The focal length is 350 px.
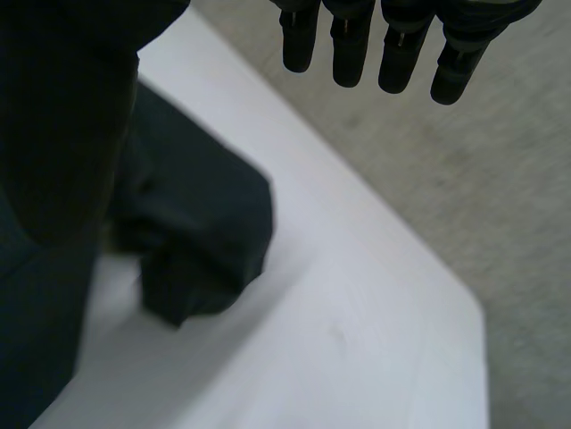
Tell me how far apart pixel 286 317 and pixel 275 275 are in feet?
0.160

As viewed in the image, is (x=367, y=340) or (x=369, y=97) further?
(x=369, y=97)

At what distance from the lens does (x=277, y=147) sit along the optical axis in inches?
22.94

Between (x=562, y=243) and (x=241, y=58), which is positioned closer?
(x=562, y=243)

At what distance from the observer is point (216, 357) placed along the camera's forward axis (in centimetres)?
28.9

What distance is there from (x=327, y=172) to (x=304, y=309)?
321 mm

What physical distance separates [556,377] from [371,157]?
55.8 centimetres

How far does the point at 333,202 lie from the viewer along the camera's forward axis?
1.893 feet

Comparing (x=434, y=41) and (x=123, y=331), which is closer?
(x=123, y=331)

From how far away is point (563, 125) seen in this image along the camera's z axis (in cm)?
54.4

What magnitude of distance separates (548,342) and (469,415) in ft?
1.133

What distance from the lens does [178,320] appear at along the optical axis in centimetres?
28.1

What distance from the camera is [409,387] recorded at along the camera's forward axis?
40.5 centimetres

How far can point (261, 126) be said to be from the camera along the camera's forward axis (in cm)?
59.7

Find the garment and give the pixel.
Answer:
[201, 242]

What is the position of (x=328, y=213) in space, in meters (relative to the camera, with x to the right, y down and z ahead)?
(0.072, 0.002, 0.546)

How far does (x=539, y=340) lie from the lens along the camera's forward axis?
0.670m

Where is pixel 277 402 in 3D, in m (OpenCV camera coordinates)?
(-0.005, 0.161, 0.295)
